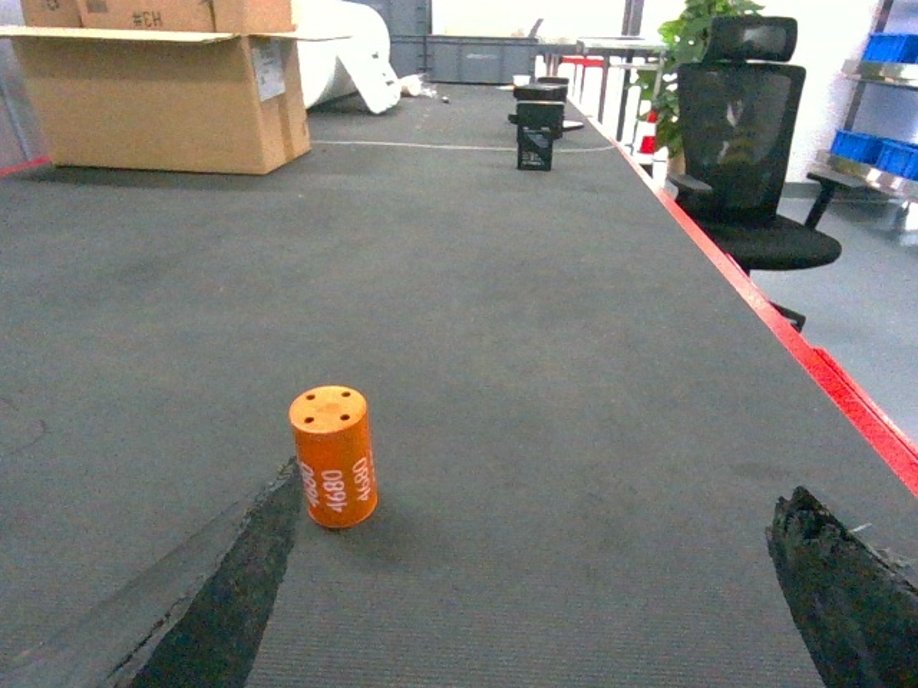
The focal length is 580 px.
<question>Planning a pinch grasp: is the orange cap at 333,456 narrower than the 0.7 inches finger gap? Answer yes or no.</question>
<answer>no</answer>
